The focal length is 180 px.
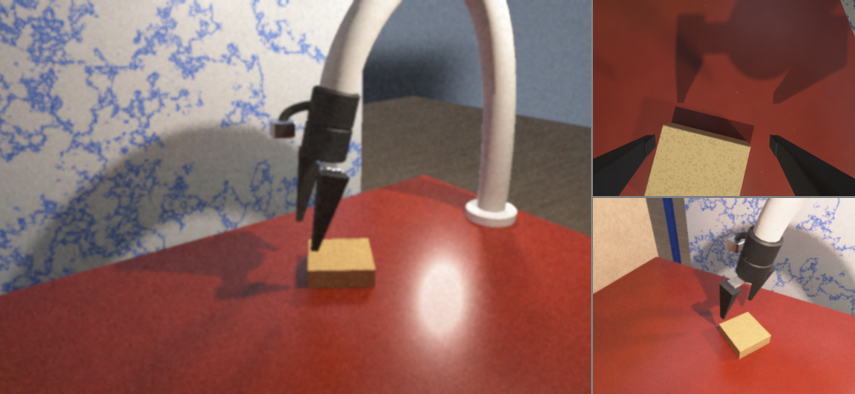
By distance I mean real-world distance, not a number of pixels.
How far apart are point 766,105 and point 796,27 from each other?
106 mm

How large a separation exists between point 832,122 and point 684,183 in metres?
0.186

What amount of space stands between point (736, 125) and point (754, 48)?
0.325 feet

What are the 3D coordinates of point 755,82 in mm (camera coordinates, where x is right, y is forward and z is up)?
(40, 219, 20)

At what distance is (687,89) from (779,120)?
4.74 inches

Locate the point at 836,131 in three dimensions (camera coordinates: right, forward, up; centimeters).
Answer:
(13.7, 21.3, -4.1)

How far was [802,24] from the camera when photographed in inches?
8.77

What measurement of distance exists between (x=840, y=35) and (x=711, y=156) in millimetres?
215

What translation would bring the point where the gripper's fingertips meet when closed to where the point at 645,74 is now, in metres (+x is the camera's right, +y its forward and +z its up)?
(-0.088, 0.067, 0.067)

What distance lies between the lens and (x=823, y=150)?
0.212m

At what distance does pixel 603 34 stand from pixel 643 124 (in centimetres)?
12.8

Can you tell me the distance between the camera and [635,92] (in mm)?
220

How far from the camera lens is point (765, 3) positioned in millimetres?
225

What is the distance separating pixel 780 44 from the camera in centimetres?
22.1

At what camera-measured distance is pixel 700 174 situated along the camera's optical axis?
18.1 centimetres

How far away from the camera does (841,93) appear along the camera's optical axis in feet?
0.709

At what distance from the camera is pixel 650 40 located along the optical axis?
0.736 ft

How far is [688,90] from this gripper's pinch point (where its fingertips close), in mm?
87

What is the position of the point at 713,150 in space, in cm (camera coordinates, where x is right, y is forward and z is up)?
(-1.1, 18.3, -5.5)

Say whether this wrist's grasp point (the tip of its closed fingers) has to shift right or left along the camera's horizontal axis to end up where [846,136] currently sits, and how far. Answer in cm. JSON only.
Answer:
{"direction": "right", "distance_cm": 15.9}

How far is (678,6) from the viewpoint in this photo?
0.745ft
